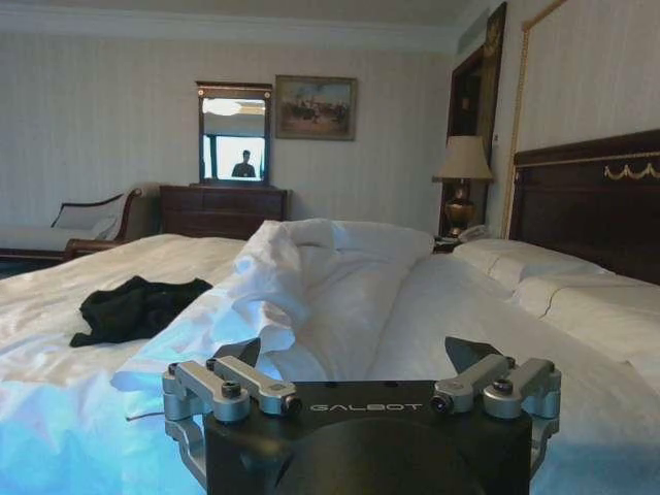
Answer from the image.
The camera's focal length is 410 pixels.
What's the distance from my viewpoint to pixel <116, 232>? Roughly is fine. Tell me briefly.
The scene depth at pixel <116, 232> is 3.5 m.
Pixel <428, 248> is how far from the camera? Roughly is fine. Tell me briefly.
In camera coordinates, pixel <428, 248> has a depth of 2.1 m.
How far does pixel <23, 118> lie from the point of view of this shot? Roughly is fine. Use a full sentence.
In this image, the depth of pixel <23, 118> is roughly 4.0 m.
From this vantage point, how far off is pixel <242, 277>? Roughly is fine. Tell me briefly.
Along the camera's viewing axis, pixel <242, 277> is 0.6 m out.
What's the distance to pixel <159, 101> from the camera position? Roughly is fine. Tell me briefly.
The distance from the camera to pixel <159, 101> is 4.0 m.
Checking: how far is pixel <619, 311> from my camera right now? Roughly is fine. Tell me briefly.
The depth of pixel <619, 311> is 1.0 m.
